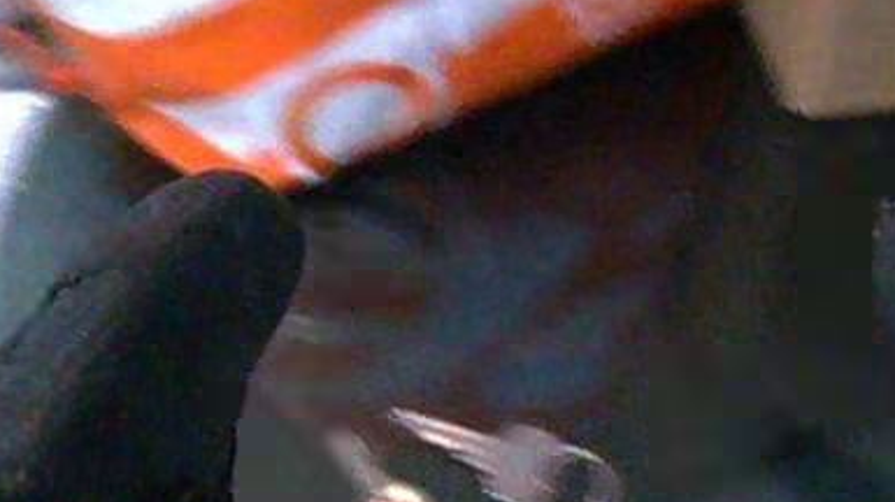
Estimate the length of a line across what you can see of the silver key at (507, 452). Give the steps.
True span ≈ 2.3 cm
Endpoints: (490, 493), (520, 425)
Span in pixels = √((520 − 490)² + (493 − 425)²) = 74 px
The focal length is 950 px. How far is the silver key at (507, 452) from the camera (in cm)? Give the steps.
Depth = focal length × true span ÷ span in pixels = 950 × 2.3 ÷ 74 = 29.5 cm
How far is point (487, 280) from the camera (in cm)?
33.9
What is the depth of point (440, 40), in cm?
33.4
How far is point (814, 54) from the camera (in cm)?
35.9
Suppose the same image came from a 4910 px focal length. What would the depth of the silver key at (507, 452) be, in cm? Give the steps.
Depth = focal length × true span ÷ span in pixels = 4910 × 2.3 ÷ 74 = 152.6 cm
